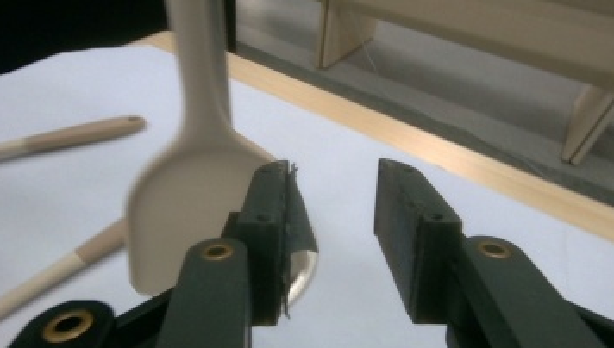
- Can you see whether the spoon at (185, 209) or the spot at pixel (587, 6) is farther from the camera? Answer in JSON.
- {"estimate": "spot at pixel (587, 6)"}
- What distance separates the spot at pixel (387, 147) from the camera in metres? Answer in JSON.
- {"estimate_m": 0.44}
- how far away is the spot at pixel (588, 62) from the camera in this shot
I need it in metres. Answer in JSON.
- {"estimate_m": 1.27}
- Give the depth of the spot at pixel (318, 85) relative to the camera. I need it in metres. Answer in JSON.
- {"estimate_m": 1.77}
